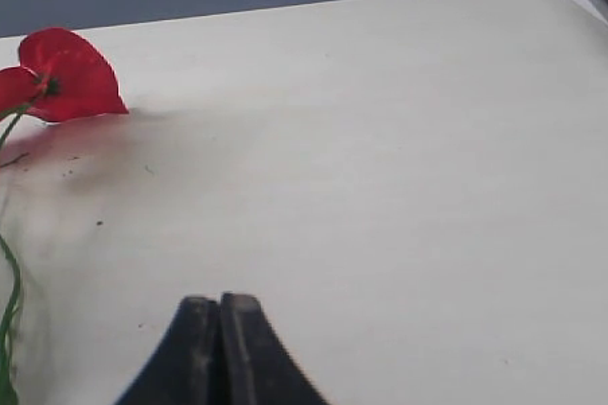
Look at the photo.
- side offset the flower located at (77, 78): 0.10 meters to the left.
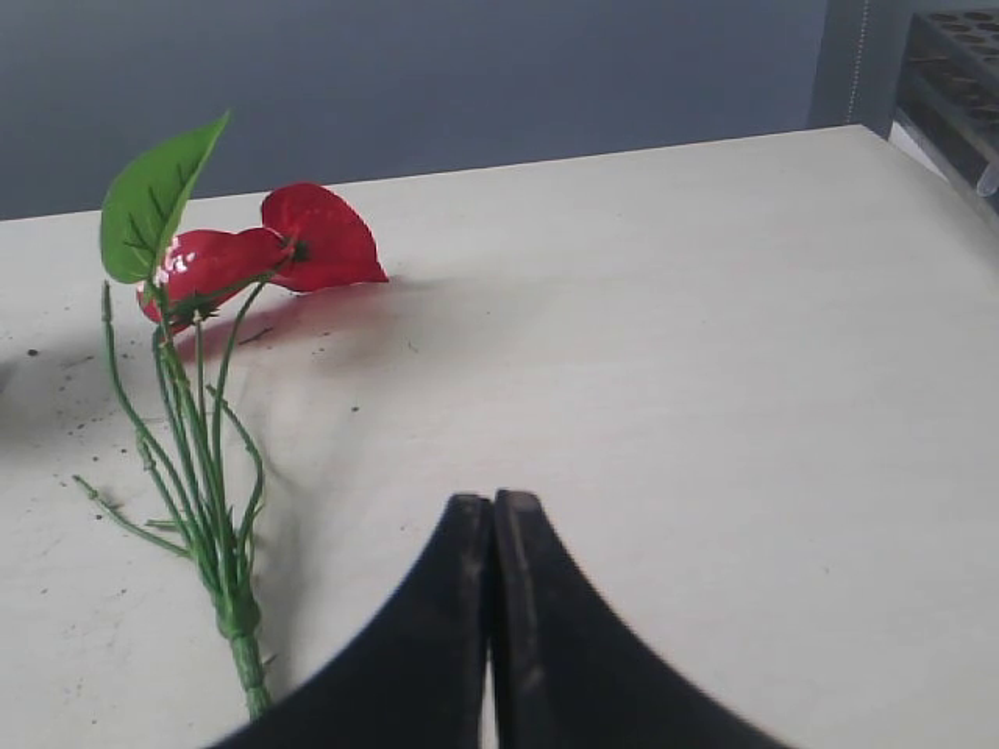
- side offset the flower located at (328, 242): 0.10 meters to the left.
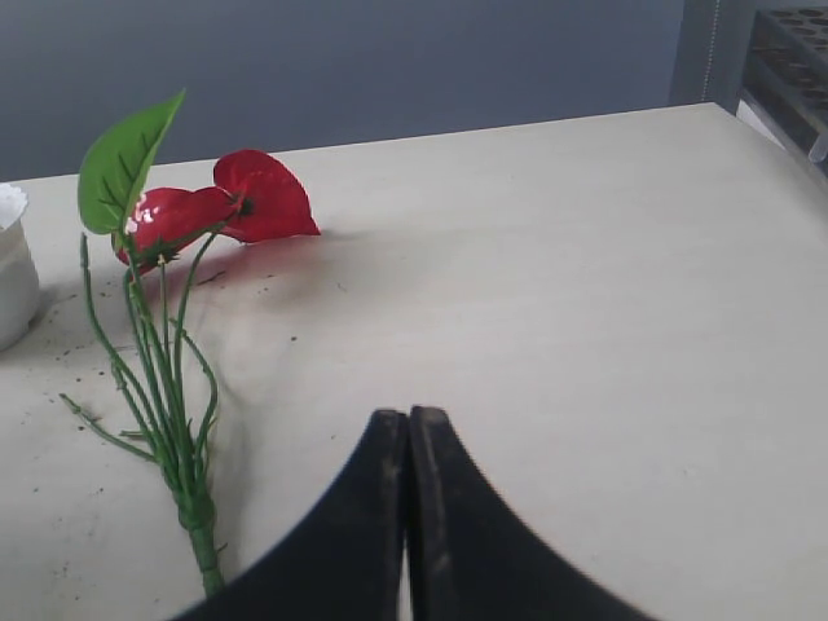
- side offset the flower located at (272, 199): 0.11 meters to the left.
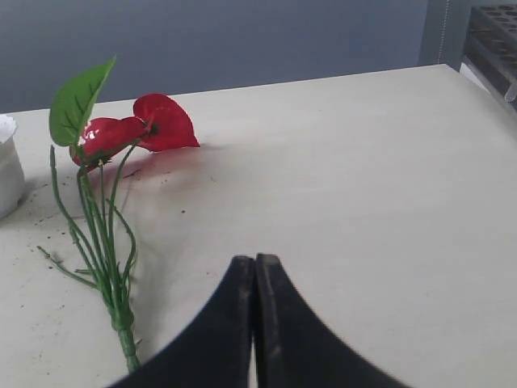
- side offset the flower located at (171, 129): 0.11 meters to the left.
